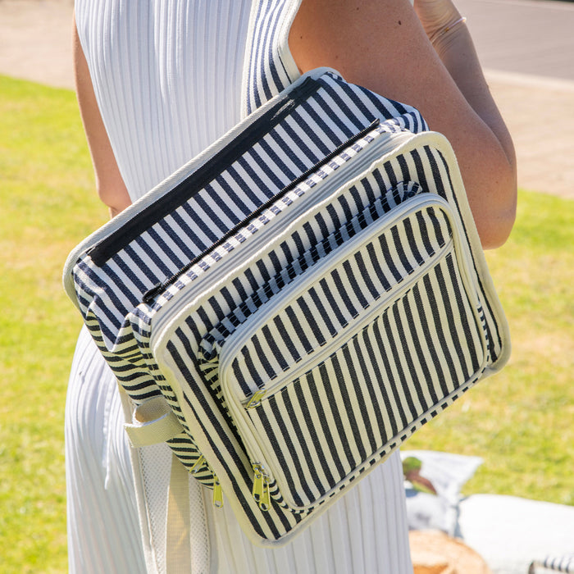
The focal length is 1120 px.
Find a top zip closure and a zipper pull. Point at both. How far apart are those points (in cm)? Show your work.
Top zip closure: pixel (299, 210), depth ≈ 101.2 cm
Zipper pull: pixel (261, 487), depth ≈ 103.6 cm
Difference in the image plane ≈ 25.8 cm
Depth difference = 103.6 - 101.2 = 2.4 cm
Total distance = sqrt(difference in the image plane^2 + depth difference^2) = sqrt(25.8^2 + 2.4^2) = 25.9 cm
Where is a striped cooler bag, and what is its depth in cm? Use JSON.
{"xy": [293, 302], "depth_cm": 100.6}
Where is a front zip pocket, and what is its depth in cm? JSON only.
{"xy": [353, 353], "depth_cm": 105.1}
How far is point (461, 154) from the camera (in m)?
1.058
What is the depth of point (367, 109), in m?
1.038
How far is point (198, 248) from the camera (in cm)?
103.1
